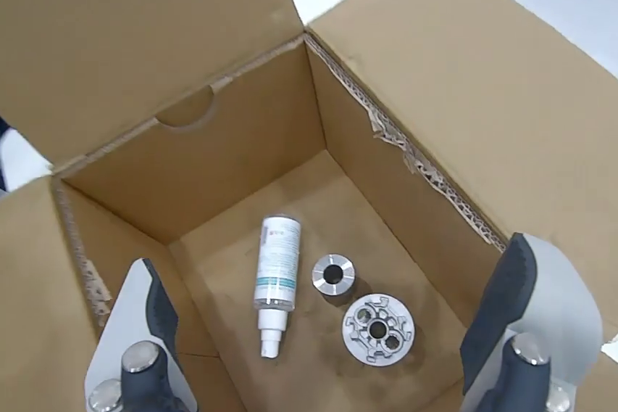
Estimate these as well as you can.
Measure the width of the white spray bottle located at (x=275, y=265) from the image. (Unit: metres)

Approx. 0.037 metres

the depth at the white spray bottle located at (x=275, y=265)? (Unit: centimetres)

Approx. 32.4 centimetres

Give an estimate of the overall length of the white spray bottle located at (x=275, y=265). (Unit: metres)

Approx. 0.129 metres

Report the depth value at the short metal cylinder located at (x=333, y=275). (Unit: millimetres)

Approx. 318 millimetres

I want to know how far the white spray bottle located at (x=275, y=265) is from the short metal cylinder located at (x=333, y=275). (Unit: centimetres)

Approx. 5.4 centimetres

